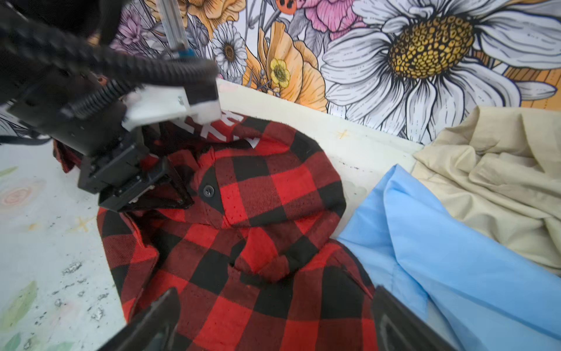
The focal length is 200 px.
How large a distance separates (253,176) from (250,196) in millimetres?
23

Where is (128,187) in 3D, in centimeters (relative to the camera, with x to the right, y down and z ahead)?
(-13.6, 0.2, 18.1)

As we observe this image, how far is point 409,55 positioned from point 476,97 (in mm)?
116

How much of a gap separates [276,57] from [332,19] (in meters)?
0.15

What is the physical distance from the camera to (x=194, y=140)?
26.3 centimetres

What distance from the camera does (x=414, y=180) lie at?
0.677 feet

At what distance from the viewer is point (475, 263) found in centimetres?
17.5

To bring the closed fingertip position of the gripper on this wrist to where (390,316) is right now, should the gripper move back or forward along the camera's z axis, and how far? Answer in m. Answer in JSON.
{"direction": "back", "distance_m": 0.019}

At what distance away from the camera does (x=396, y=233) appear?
0.20 m

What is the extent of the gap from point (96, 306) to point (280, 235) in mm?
197

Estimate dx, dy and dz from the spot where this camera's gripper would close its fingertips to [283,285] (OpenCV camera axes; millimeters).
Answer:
(9, 46, 105)

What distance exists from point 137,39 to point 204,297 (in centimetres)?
66.1

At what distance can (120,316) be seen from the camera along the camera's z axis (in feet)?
0.63

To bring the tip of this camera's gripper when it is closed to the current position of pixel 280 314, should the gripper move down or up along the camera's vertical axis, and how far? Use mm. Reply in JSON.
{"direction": "down", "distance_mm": 64}

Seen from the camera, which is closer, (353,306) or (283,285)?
(353,306)

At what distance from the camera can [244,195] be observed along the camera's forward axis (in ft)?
0.71

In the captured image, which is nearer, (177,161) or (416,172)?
(177,161)

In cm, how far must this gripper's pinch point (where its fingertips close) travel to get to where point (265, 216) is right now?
11.8

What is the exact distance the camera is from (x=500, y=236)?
217 mm

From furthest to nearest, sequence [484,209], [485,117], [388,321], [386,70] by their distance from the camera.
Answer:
1. [386,70]
2. [485,117]
3. [484,209]
4. [388,321]

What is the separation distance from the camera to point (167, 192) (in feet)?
0.72

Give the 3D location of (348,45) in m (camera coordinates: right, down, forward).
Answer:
(0.136, -0.242, 0.364)

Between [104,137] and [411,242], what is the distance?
0.29 meters

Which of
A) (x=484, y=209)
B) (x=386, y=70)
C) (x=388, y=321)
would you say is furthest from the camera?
(x=386, y=70)

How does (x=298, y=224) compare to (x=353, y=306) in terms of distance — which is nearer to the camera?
(x=353, y=306)

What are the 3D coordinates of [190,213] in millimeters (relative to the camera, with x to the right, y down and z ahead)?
(-102, 33, 236)

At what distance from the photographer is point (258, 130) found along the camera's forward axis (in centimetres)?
24.9
